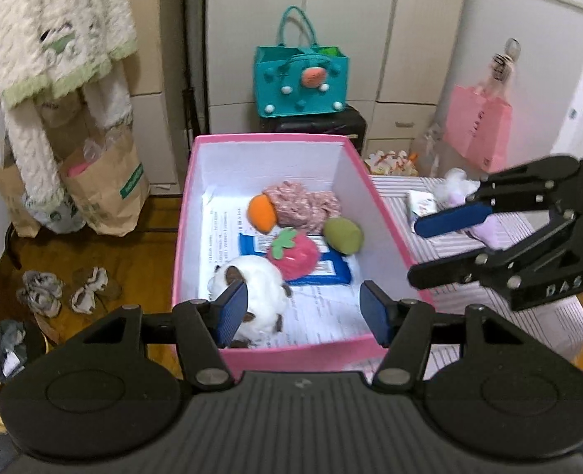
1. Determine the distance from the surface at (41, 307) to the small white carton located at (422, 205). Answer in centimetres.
127.1 centimetres
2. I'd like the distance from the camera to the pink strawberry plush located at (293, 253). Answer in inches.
12.8 inches
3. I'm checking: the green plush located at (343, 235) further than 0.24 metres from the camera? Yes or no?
Yes
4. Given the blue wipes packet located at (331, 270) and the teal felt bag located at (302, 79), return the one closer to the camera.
The blue wipes packet
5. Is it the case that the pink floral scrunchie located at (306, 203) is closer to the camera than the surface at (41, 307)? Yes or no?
Yes
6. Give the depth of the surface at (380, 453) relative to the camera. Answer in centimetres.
3.9 centimetres
